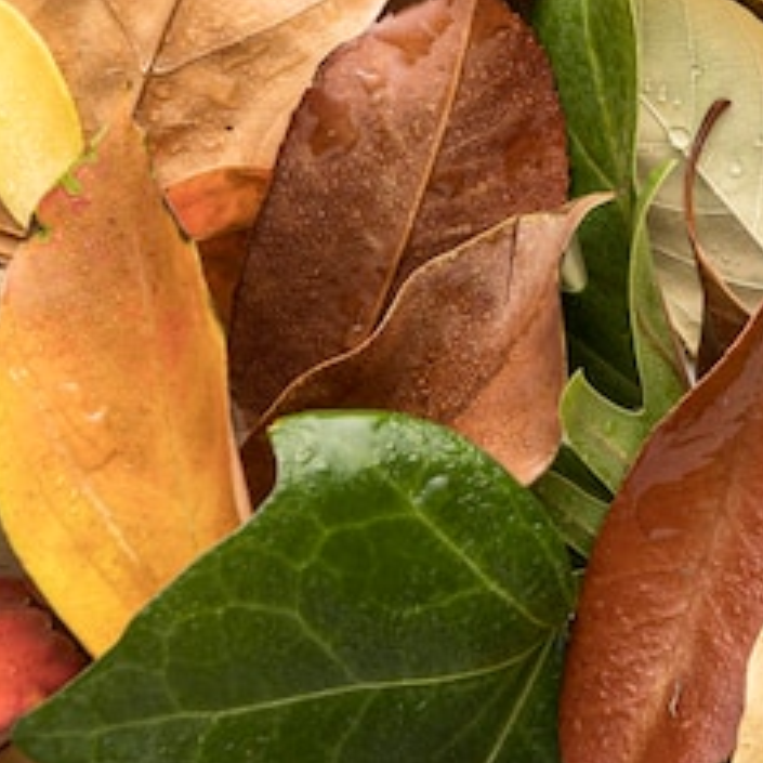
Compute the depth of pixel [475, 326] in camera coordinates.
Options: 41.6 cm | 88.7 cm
41.6 cm

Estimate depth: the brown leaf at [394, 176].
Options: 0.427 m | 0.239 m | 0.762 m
0.427 m

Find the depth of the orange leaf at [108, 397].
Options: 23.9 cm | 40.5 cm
40.5 cm

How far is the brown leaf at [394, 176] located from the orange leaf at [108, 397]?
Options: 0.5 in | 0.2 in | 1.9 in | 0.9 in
1.9 in

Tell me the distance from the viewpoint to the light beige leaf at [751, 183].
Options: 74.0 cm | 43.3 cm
43.3 cm

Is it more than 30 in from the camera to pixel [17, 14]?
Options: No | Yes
No

